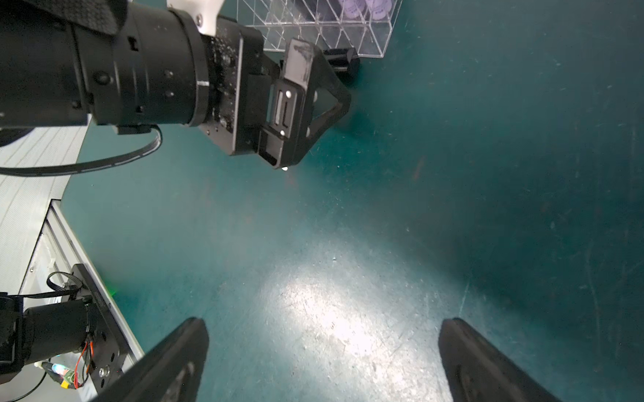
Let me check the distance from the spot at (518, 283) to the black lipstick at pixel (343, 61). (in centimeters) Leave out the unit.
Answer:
19.2
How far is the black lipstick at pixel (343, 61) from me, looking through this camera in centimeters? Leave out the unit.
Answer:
20.5
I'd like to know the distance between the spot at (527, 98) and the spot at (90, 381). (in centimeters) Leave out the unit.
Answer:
55.3
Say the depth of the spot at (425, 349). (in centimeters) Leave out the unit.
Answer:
16.6
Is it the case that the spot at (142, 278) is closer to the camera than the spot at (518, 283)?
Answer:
no
